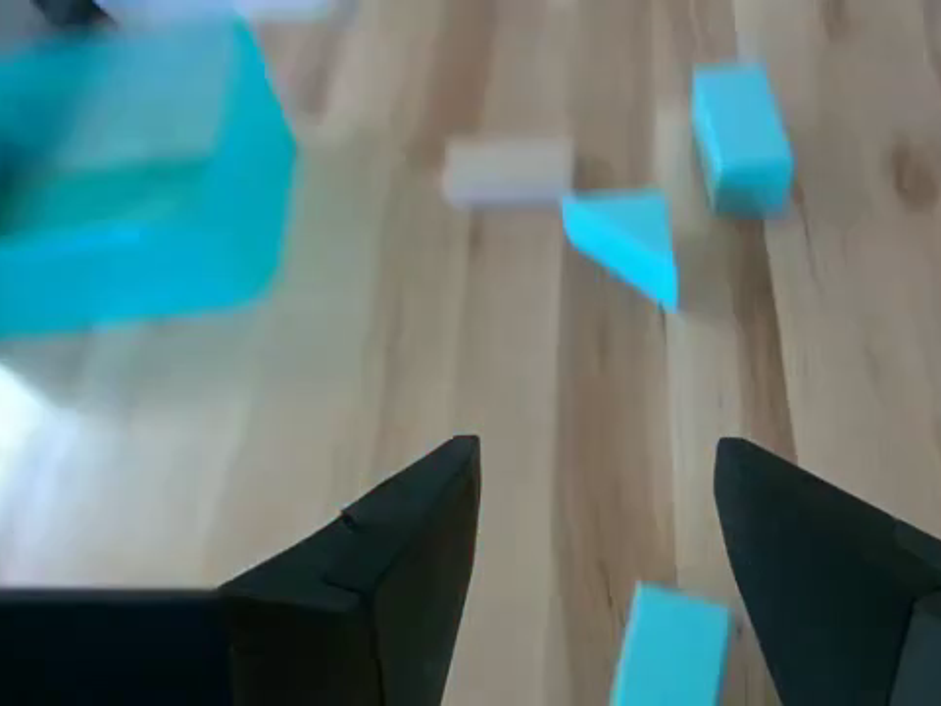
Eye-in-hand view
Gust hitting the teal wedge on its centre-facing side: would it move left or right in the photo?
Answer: right
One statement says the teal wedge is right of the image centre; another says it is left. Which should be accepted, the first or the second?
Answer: the first
